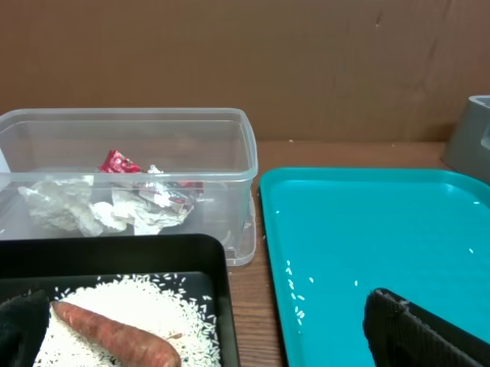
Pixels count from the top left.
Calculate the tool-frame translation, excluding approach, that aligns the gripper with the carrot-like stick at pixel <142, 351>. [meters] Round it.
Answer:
0.04 m to the left / 0.13 m down.
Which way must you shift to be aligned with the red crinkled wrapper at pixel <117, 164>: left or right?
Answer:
Left.
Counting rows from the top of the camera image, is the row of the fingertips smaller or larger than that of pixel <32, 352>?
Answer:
Smaller.
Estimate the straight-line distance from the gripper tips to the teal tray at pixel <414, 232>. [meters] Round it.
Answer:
0.36 m.
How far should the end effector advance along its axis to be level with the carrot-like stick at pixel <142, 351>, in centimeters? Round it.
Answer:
8 cm.
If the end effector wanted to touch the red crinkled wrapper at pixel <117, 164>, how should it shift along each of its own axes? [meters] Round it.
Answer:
0.11 m to the left / 0.08 m down / 0.30 m forward.
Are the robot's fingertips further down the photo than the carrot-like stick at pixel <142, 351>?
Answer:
No.
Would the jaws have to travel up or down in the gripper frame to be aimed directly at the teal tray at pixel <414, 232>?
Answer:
Down.
